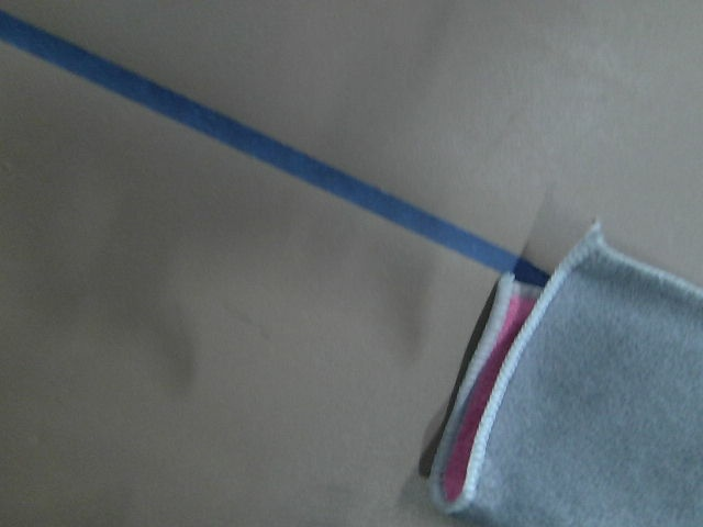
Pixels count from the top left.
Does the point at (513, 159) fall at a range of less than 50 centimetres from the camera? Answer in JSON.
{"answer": true}
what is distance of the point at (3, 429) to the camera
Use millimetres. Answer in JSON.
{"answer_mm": 196}
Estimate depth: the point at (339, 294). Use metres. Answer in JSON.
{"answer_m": 0.214}
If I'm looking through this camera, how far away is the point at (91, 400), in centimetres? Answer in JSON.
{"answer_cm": 20.1}
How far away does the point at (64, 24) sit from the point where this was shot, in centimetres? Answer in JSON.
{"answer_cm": 19.3}
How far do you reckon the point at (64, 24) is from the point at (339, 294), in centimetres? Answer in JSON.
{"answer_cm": 14.9}
